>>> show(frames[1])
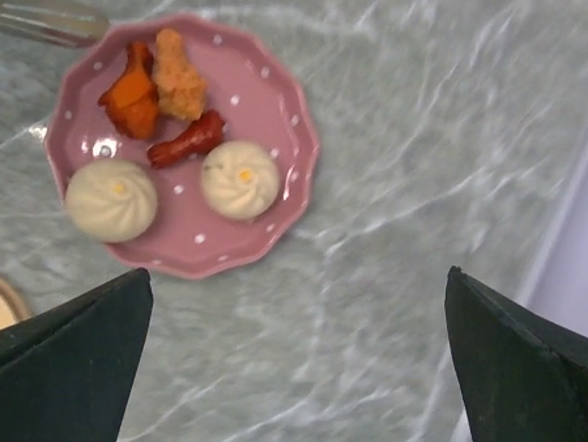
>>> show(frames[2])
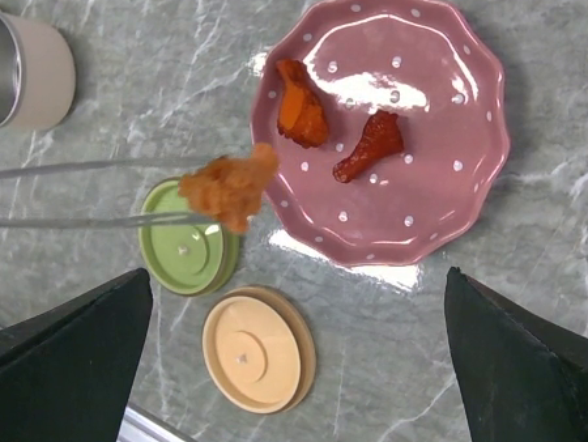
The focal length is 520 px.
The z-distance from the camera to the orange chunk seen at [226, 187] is 10.3 in.
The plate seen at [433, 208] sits 13.9 in from the camera.
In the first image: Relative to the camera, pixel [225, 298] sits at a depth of 16.0 in.
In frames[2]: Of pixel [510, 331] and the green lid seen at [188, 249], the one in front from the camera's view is pixel [510, 331].
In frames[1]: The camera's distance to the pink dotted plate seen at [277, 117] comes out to 16.4 in.
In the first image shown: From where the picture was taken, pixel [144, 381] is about 15.3 in away.
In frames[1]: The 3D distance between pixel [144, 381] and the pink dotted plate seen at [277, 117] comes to 9.0 in.
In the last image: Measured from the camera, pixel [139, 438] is 22.2 in away.
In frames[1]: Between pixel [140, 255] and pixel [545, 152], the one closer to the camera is pixel [140, 255].
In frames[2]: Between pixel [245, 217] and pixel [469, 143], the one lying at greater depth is pixel [469, 143].
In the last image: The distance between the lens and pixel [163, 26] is 18.7 in.
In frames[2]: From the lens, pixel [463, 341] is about 5.0 in away.
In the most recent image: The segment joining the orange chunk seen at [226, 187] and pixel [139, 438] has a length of 16.4 in.
